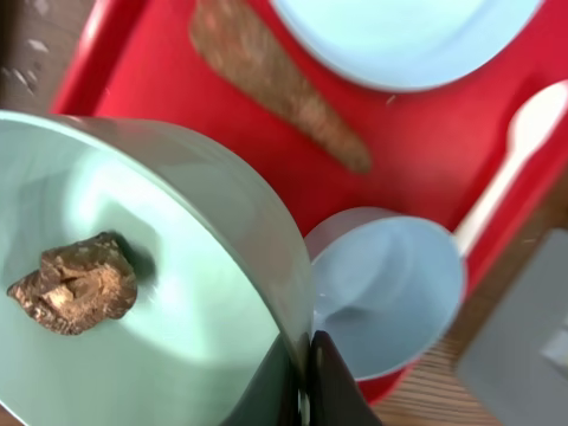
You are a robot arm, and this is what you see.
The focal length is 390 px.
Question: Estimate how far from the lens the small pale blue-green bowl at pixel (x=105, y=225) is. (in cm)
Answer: About 13.8 centimeters.

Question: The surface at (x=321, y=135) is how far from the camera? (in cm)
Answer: About 21.6 centimeters.

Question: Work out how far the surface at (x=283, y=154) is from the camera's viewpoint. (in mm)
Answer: About 229 millimeters.

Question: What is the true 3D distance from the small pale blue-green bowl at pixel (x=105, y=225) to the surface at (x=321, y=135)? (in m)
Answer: About 0.124 meters.

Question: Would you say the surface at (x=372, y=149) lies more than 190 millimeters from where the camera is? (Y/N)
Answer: Y.

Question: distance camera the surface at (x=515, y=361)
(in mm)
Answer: About 304 millimeters.

